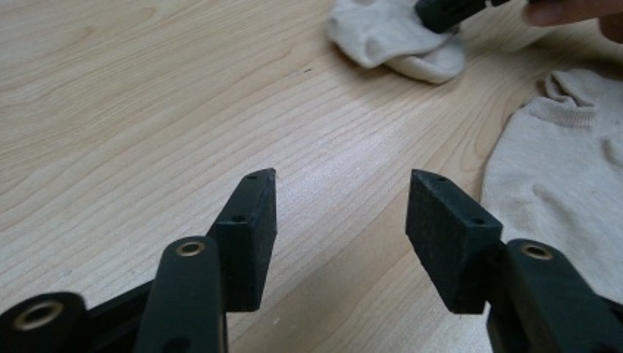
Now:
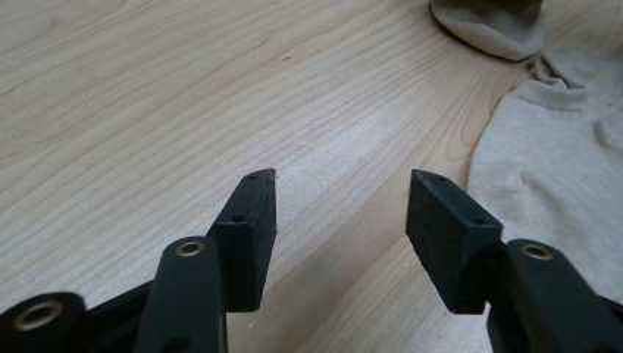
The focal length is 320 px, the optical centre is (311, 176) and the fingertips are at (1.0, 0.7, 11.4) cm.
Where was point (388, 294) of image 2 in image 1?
[406, 297]
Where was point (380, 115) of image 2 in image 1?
[397, 126]
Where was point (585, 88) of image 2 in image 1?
[594, 107]
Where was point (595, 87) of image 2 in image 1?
[604, 106]
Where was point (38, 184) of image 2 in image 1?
[75, 182]
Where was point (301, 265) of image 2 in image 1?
[324, 266]
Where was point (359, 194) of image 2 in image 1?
[377, 201]
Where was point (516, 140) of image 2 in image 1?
[527, 154]
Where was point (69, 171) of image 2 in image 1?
[103, 170]
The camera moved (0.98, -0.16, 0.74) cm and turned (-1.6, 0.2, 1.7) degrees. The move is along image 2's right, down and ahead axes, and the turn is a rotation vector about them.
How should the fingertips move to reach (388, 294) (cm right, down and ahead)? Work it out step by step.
Same point in image 1: (406, 297)
Lens distortion: small
Corrected for the turn = (406, 297) rotated by (1.6, -0.2, -1.7) degrees = (407, 284)
Shift in x = 407 - 388 = 19 px
Pixels from centre = 407 - 311 = 96 px
Depth = (focal length × move right - pixels from centre × move ahead) / shift = (320 × 0.98 - 96 × 0.74) / 19 = (313.6 - 71.04) / 19 = 242.56 / 19 = 12.8 cm
Right of the camera = (x - centre x) × depth / focal length = (388 - 311) × 12.8 / 320 = 3.1 cm
Down from the camera = (y - centre y) × depth / focal length = (294 - 176) × 12.8 / 320 = 4.7 cm
From the fingertips = (right, down, depth) - fingertips = (3.1, 4.7, 12.8) - (1.0, 0.7, 11.4) = (2.1, 4.0, 1.4) cm
Would closing now pinch that exact spot? no
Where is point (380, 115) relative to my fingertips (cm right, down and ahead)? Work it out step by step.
Same point in image 1: (397, 126)
Lens distortion: small
Corrected for the turn = (397, 126) rotated by (1.6, -0.2, -1.7) degrees = (395, 114)
Shift in x = 395 - 380 = 15 px
Pixels from centre = 395 - 311 = 84 px
Depth = (focal length × move right - pixels from centre × move ahead) / shift = (320 × 0.98 - 84 × 0.74) / 15 = (313.6 - 62.16) / 15 = 251.44 / 15 = 16.8 cm
Right of the camera = (x - centre x) × depth / focal length = (380 - 311) × 16.8 / 320 = 3.6 cm
Down from the camera = (y - centre y) × depth / focal length = (115 - 176) × 16.8 / 320 = -3.2 cm
From the fingertips = (right, down, depth) - fingertips = (3.6, -3.2, 16.8) - (1.0, 0.7, 11.4) = (2.6, -3.9, 5.4) cm
Would closing now pinch that exact spot? no
